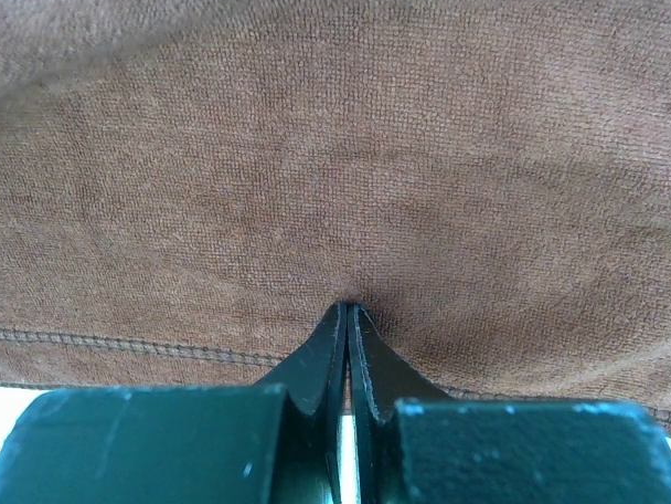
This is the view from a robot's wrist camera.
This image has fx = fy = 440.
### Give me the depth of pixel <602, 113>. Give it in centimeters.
10.2 centimeters

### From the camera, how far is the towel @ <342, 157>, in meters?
0.120 meters

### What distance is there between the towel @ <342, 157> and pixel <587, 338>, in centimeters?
9.2 centimeters

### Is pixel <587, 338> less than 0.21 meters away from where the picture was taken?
yes

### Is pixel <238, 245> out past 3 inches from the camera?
yes

